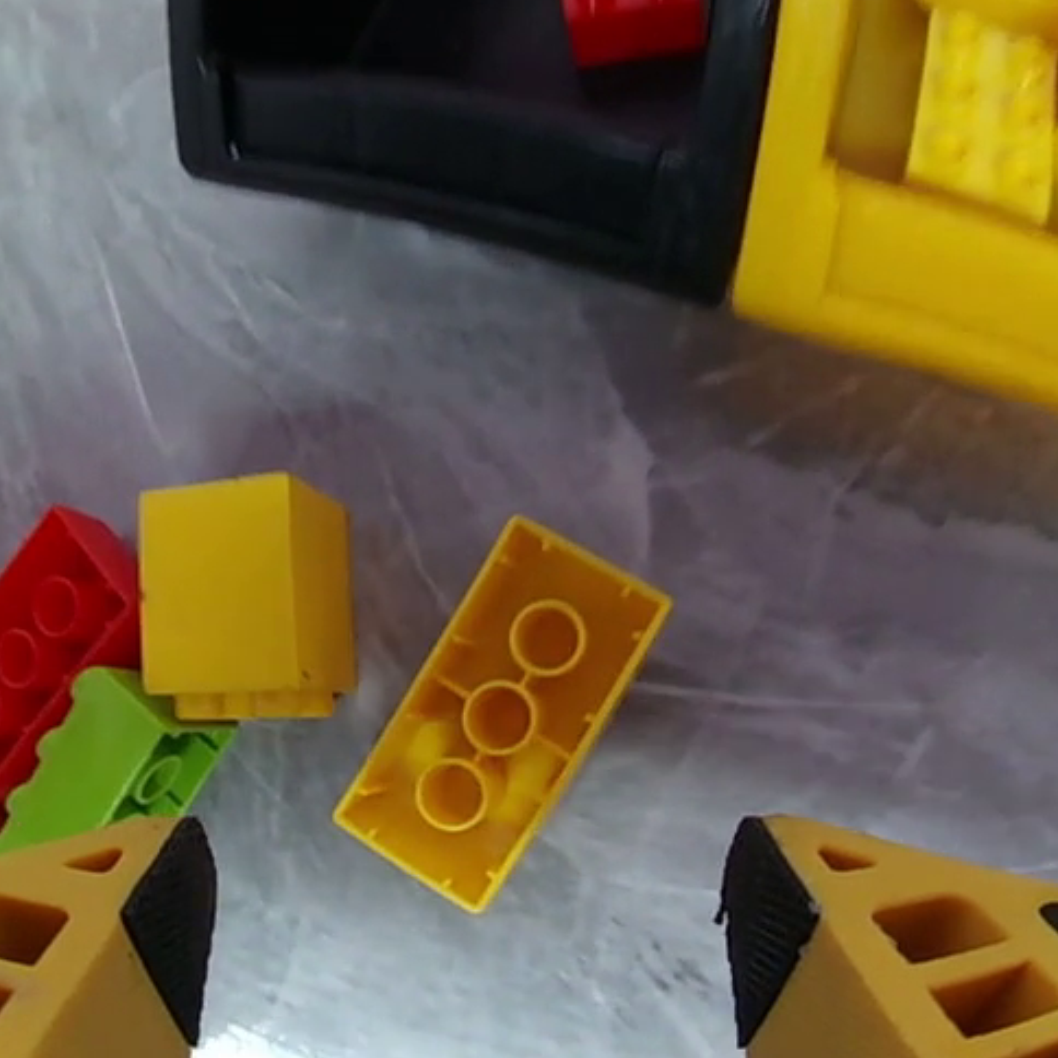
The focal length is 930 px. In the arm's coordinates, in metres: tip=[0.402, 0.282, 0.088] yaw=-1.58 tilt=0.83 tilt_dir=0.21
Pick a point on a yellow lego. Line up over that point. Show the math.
Yellow lego: pixel (501, 718)
Going straight down, the gripper lands at: (557, 812)
Gap right in the image ~ -0.009 m
Gap up in the image ~ 0.017 m
Image right, in the arm's axes = (cos(yaw), sin(yaw)) = (cos(-1.58), sin(-1.58)) = (-0.009, -1.000)
Image up, in the arm's axes = (-sin(yaw), cos(yaw)) = (1.000, -0.009)
Move = gap right * image right + gap up * image up = -0.009 * (-0.009, -1.000) + 0.017 * (1.000, -0.009) = (0.017, 0.009) m
Target = tip + move = (0.402, 0.282) + (0.017, 0.009) = (0.419, 0.291) m
Length of the move = sqrt(0.017**2 + 0.009**2) = 0.019 m
Lined up to begin with (within 0.02 m)? 0.019 < 0.02, so yes
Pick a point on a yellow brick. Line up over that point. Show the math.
Yellow brick: pixel (986, 103)
Going straight down, the gripper lands at: (557, 812)
Gap right in the image ~ 0.097 m
Gap up in the image ~ 0.126 m
Image right, in the arm's axes = (cos(yaw), sin(yaw)) = (cos(-1.58), sin(-1.58)) = (-0.009, -1.000)
Image up, in the arm's axes = (-sin(yaw), cos(yaw)) = (1.000, -0.009)
Move = gap right * image right + gap up * image up = 0.097 * (-0.009, -1.000) + 0.126 * (1.000, -0.009) = (0.125, -0.098) m
Target = tip + move = (0.402, 0.282) + (0.125, -0.098) = (0.527, 0.184) m
Length of the move = sqrt(0.125**2 + (-0.098)**2) = 0.159 m
Lined up to begin with (within 0.02 m)? 0.159 >= 0.02, so no
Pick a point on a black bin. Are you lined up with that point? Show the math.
Black bin: pixel (368, 20)
Going straight down, the gripper lands at: (557, 812)
Gap right in the image ~ -0.043 m
Gap up in the image ~ 0.185 m
Image right, in the arm's axes = (cos(yaw), sin(yaw)) = (cos(-1.58), sin(-1.58)) = (-0.009, -1.000)
Image up, in the arm's axes = (-sin(yaw), cos(yaw)) = (1.000, -0.009)
Move = gap right * image right + gap up * image up = -0.043 * (-0.009, -1.000) + 0.185 * (1.000, -0.009) = (0.185, 0.041) m
Target = tip + move = (0.402, 0.282) + (0.185, 0.041) = (0.587, 0.323) m
Length of the move = sqrt(0.185**2 + 0.041**2) = 0.189 m
Lined up (within 0.02 m)? 0.189 >= 0.02, so no
